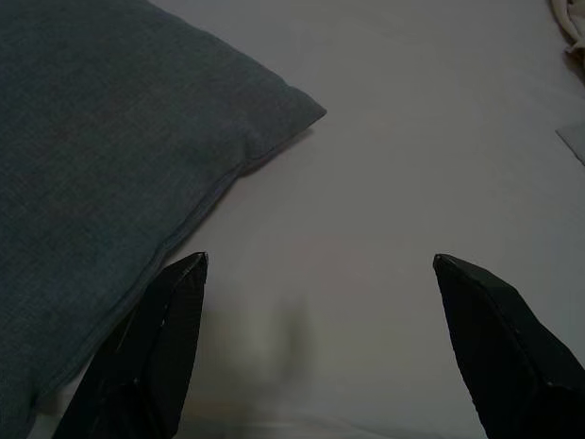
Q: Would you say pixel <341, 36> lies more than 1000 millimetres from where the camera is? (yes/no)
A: no
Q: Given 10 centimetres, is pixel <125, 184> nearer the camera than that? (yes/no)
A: no
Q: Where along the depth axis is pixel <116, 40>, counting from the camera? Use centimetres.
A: The camera is 25.9 centimetres from pixel <116, 40>.
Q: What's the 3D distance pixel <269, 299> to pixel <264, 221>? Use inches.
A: Somewhere around 2.7 inches.
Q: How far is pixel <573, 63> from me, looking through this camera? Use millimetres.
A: That's 538 millimetres.
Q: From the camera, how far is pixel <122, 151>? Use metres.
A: That's 0.241 metres.
